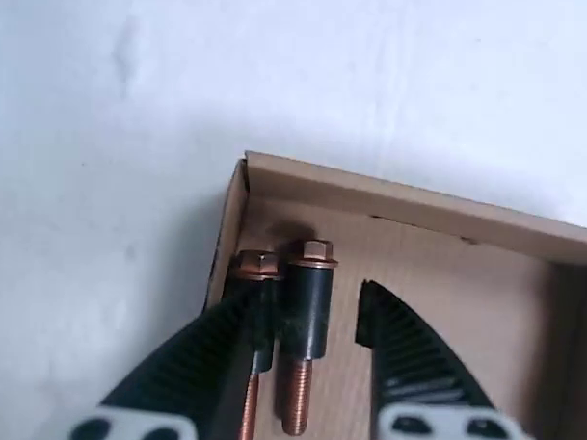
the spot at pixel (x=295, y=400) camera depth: 15.6 cm.
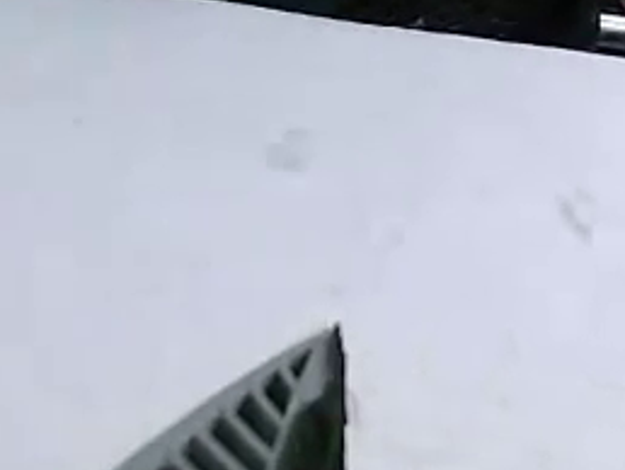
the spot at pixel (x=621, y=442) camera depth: 32.0 cm.
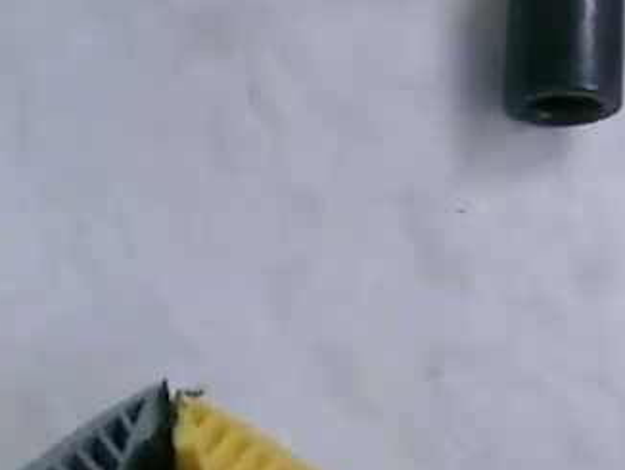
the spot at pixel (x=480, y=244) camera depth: 14.6 cm.
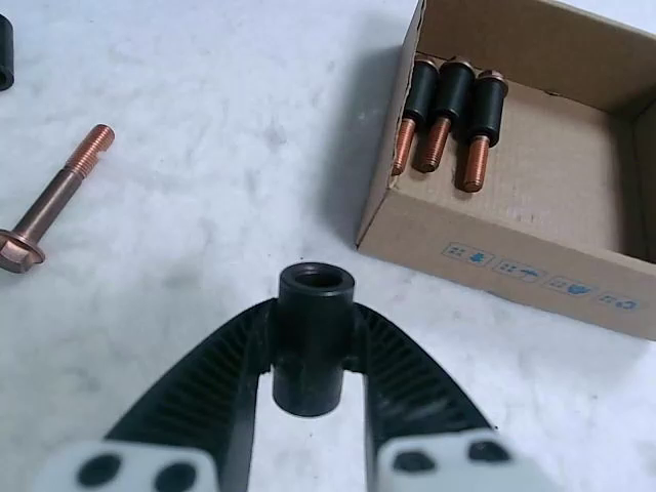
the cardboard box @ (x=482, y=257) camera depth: 18.9 cm.
